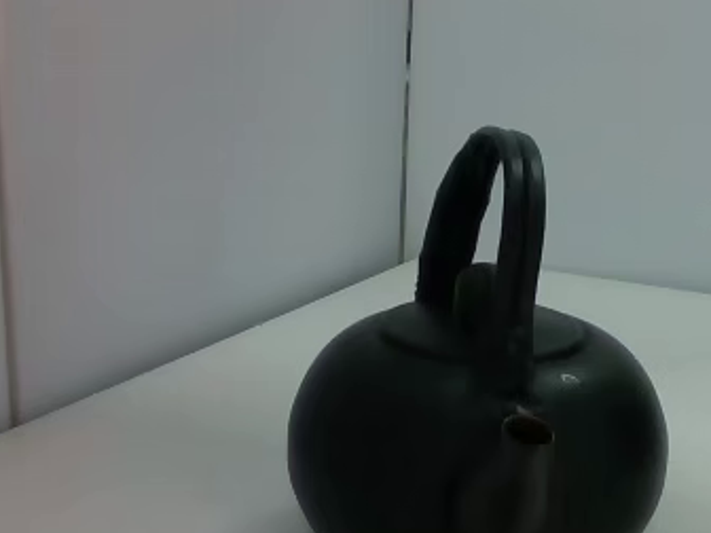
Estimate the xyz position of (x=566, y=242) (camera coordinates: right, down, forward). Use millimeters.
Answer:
(147, -17, 897)

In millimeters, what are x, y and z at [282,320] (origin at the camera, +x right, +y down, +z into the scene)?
(-44, 33, 779)

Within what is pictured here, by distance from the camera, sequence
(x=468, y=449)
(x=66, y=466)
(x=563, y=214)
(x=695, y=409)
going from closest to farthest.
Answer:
1. (x=468, y=449)
2. (x=66, y=466)
3. (x=695, y=409)
4. (x=563, y=214)

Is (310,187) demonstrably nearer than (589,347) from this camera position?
No

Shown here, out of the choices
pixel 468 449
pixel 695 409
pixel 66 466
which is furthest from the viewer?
pixel 695 409

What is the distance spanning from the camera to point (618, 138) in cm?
86.1

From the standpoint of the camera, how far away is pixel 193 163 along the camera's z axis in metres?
0.693

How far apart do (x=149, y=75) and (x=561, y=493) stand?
33.9cm

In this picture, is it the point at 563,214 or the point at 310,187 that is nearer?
the point at 310,187

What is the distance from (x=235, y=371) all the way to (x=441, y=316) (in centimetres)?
26.5

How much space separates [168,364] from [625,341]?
0.859 ft

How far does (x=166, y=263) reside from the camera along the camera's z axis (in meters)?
0.683

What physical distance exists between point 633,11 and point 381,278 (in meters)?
0.241

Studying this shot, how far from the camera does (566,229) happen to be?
89.4 centimetres

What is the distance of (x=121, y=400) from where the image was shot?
632mm

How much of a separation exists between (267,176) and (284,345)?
103 millimetres

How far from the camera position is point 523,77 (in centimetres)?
87.9

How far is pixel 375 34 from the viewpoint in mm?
858

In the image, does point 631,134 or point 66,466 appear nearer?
point 66,466

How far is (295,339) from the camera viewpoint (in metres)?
0.739

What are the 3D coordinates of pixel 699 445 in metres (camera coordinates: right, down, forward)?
(0.157, 0.082, 0.577)

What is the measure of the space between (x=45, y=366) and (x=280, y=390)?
0.372 ft

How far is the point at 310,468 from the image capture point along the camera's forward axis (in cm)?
42.8
